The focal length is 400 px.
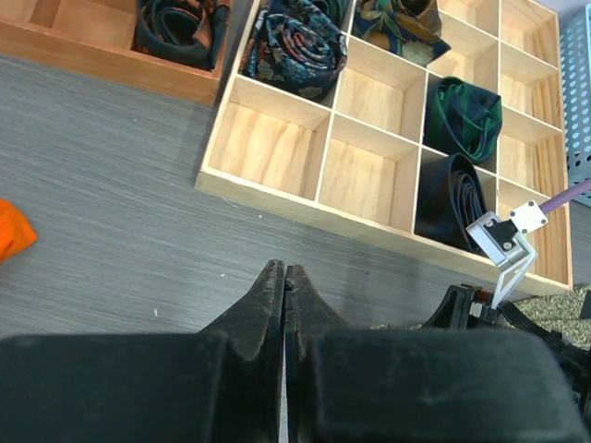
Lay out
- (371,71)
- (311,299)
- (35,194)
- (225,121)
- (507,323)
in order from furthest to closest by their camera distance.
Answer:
(371,71), (225,121), (35,194), (507,323), (311,299)

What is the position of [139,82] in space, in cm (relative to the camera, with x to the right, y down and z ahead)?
(-15.7, -14.0, 39.9)

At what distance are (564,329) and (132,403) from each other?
58.9cm

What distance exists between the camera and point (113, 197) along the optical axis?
1.209 ft

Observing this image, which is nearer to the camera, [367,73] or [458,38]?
[367,73]

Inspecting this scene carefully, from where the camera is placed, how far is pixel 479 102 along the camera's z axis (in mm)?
466

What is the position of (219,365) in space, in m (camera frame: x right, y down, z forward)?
(-0.007, 0.013, 0.036)

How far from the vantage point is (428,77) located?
489mm

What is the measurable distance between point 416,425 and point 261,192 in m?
0.35

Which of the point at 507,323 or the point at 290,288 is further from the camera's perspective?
the point at 507,323

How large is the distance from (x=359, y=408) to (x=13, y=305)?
37.6 centimetres

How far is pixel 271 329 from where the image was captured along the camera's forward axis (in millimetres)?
86

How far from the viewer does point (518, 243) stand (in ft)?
0.91

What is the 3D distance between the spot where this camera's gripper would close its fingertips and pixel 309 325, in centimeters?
6.3

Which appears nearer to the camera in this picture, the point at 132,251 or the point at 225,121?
the point at 132,251

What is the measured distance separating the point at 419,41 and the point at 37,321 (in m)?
0.48

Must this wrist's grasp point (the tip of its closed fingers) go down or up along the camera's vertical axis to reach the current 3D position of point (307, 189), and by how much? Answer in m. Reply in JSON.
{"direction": "up", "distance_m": 0.052}

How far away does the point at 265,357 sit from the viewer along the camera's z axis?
0.06 m

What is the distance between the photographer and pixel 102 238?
355 mm

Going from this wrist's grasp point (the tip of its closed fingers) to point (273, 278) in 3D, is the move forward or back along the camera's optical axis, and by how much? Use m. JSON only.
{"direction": "back", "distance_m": 0.024}

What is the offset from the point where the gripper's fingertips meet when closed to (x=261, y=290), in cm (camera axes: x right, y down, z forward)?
(-0.5, 0.1, -3.5)

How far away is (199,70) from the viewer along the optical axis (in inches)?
15.09

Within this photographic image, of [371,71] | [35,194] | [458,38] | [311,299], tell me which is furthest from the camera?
[458,38]

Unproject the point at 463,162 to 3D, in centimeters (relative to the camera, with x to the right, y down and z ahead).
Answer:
(18.1, -6.3, 43.2)

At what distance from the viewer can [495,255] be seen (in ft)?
0.93

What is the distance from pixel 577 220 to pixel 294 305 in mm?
619

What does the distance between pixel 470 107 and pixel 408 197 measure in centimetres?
13.8
